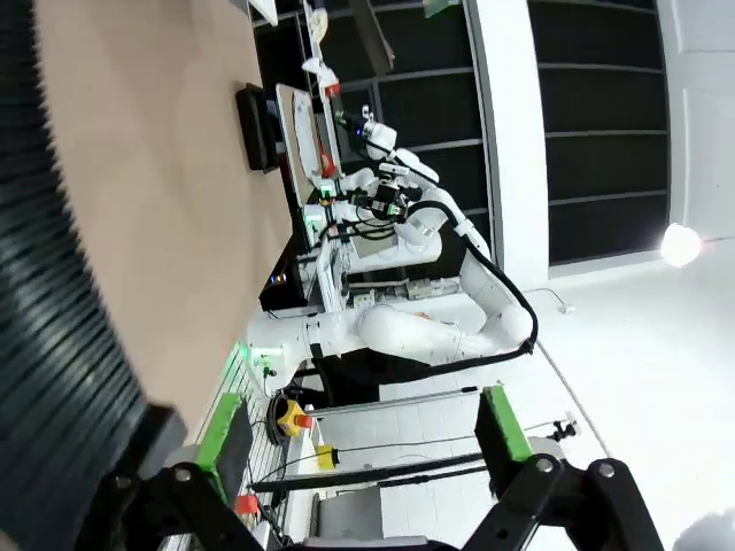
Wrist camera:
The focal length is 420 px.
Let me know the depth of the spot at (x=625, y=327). About 4079 mm
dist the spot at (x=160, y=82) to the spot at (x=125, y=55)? About 83 mm
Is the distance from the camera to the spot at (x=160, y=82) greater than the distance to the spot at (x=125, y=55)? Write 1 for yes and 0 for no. 1
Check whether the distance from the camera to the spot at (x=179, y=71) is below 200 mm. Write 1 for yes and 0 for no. 0
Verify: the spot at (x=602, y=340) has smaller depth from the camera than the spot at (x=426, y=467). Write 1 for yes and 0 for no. 0
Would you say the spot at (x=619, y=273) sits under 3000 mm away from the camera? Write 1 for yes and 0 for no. 0
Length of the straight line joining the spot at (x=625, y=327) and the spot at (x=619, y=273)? About 1389 mm
